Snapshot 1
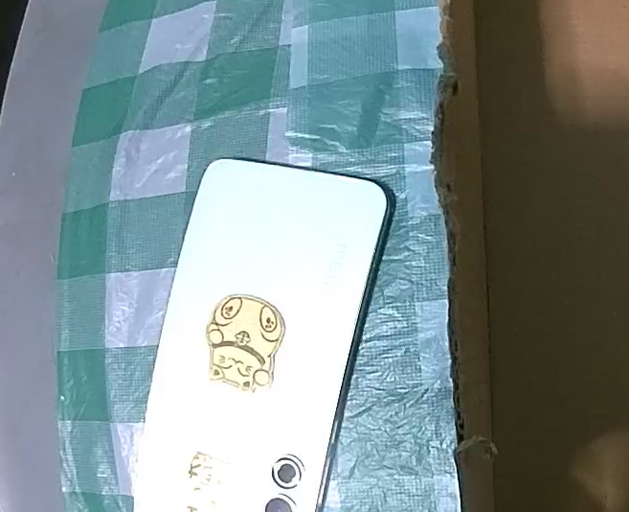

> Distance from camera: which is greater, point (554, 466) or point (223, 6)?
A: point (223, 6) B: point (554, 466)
A: point (223, 6)
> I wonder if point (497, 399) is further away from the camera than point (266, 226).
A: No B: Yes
A: No
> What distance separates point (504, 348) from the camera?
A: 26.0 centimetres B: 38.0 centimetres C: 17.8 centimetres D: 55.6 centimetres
C: 17.8 centimetres
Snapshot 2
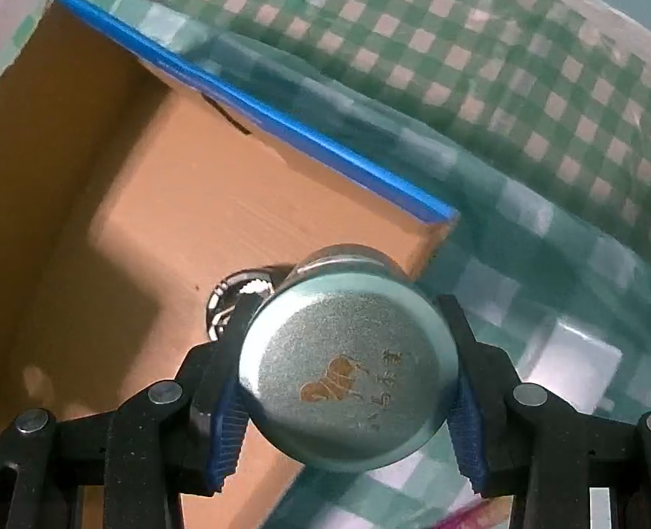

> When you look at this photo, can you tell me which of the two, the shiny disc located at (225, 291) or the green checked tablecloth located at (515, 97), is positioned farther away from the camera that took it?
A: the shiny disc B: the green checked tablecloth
B: the green checked tablecloth
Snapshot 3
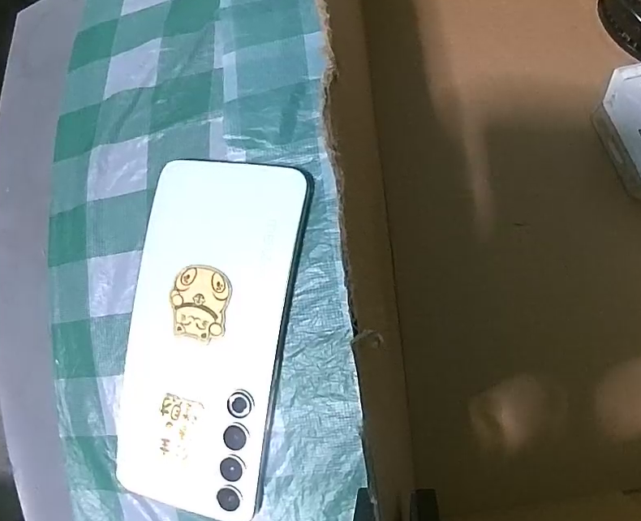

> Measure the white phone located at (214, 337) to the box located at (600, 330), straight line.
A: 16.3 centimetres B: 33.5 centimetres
A: 16.3 centimetres
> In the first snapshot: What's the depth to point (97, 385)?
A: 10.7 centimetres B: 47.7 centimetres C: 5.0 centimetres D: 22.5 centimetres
D: 22.5 centimetres
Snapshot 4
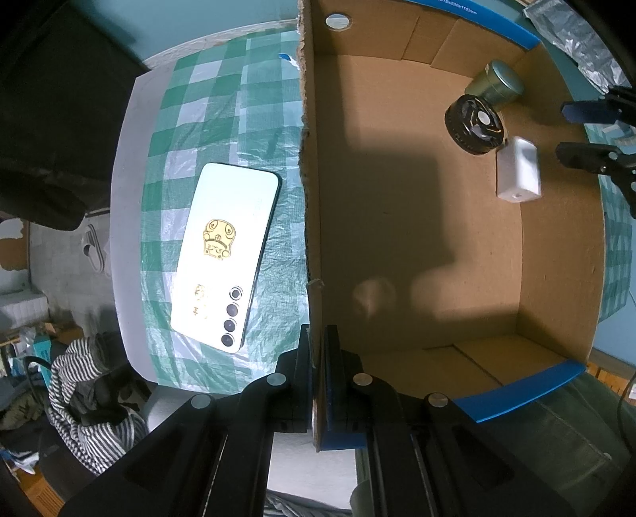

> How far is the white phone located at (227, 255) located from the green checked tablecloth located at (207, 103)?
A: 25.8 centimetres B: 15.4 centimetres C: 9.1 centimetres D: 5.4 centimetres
B: 15.4 centimetres
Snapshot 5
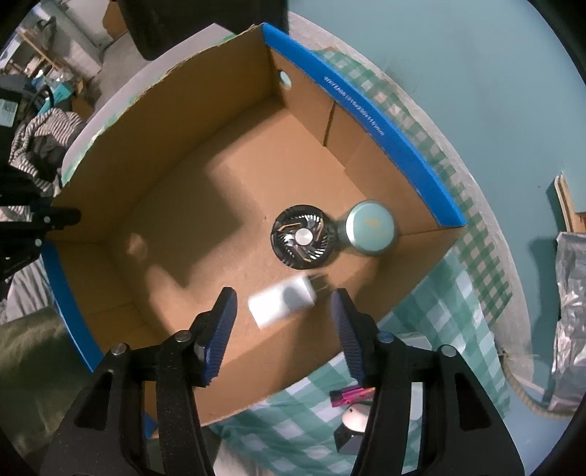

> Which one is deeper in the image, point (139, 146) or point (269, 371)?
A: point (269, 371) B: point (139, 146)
B: point (139, 146)
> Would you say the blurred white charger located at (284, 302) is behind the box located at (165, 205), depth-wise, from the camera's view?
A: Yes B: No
B: No
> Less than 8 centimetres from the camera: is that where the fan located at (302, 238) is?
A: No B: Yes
A: No
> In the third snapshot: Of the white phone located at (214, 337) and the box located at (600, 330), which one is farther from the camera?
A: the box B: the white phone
B: the white phone
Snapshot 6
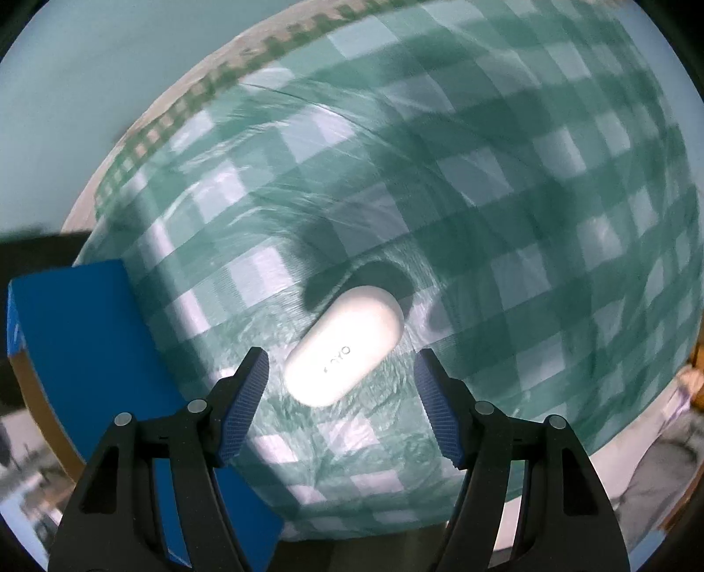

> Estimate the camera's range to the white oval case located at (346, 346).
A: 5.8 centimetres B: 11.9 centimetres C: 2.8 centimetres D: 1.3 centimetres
B: 11.9 centimetres
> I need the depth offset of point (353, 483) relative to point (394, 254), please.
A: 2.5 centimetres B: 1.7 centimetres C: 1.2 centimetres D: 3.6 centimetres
D: 3.6 centimetres
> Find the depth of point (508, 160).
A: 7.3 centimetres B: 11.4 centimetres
B: 11.4 centimetres
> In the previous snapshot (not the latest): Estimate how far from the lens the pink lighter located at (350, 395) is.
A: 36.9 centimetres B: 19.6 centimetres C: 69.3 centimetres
B: 19.6 centimetres
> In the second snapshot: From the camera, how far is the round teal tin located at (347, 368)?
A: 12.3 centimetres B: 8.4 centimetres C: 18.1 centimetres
B: 8.4 centimetres
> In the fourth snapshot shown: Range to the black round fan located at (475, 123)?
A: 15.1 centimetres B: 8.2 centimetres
A: 15.1 centimetres
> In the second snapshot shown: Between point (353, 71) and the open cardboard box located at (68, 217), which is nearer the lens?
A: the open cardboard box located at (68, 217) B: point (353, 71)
A: the open cardboard box located at (68, 217)
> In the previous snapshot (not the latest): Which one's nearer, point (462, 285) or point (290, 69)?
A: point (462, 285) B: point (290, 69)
B: point (290, 69)
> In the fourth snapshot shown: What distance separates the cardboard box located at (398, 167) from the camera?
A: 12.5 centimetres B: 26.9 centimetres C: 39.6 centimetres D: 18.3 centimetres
D: 18.3 centimetres
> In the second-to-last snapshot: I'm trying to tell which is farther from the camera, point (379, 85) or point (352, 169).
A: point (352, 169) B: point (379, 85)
B: point (379, 85)
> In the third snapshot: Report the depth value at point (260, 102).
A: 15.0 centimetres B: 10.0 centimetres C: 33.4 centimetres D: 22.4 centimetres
D: 22.4 centimetres
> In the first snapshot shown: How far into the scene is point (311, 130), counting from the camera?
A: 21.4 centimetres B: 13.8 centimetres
A: 21.4 centimetres
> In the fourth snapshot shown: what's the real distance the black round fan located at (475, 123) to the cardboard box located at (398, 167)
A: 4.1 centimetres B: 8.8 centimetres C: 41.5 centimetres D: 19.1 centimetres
B: 8.8 centimetres
